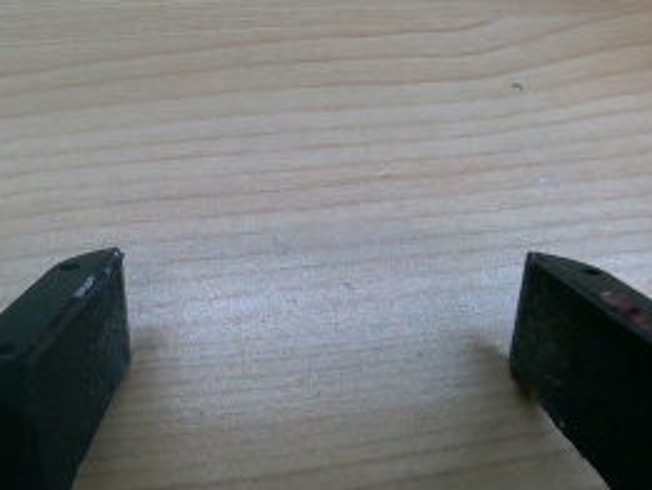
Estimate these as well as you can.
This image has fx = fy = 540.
what depth is the spot at 468,406 at
About 4.1 inches.
Need depth of the spot at 523,238 from the camera.
About 4.8 inches.
Of the two, the spot at 375,201 and the spot at 643,488, which one is farther back?
The spot at 375,201.
When you look at this photo, can you tell me which of the two, the spot at 188,246 or the spot at 453,108, is positioned farther away from the camera that took it?
The spot at 453,108.
For the log: distance between the spot at 643,488 and the spot at 523,238?
About 2.4 inches.
Work out how far the spot at 625,201 is from the camera's viewpoint.
About 5.1 inches.
Could you work out the distance between the spot at 468,406 and the spot at 625,201?
About 2.5 inches.
dist the spot at 453,108 to the spot at 188,246?
About 2.9 inches.
